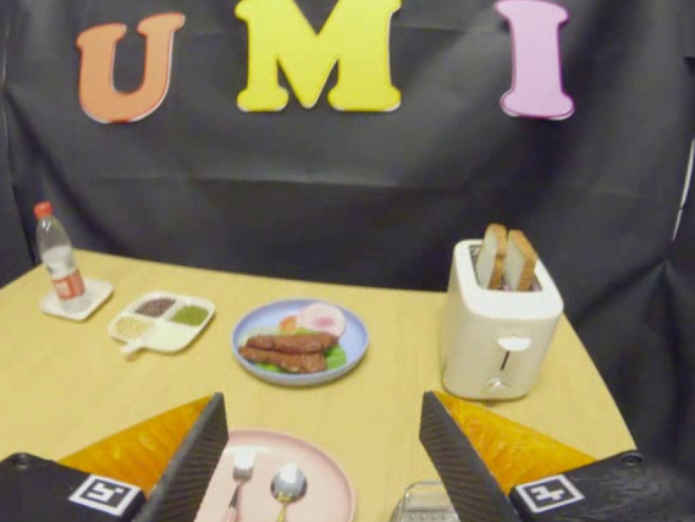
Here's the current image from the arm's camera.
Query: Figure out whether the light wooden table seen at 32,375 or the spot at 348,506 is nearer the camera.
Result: The spot at 348,506.
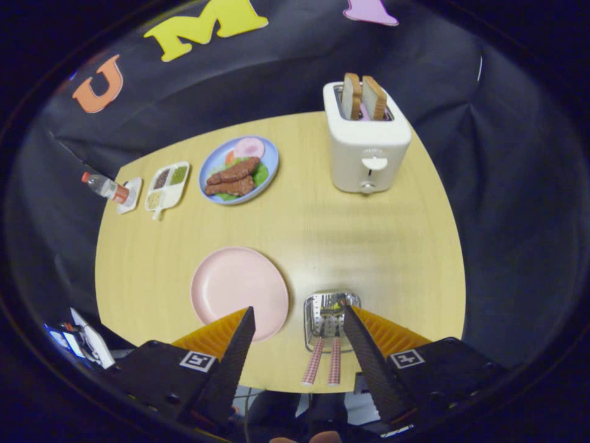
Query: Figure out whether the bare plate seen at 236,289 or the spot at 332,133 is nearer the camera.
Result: The spot at 332,133.
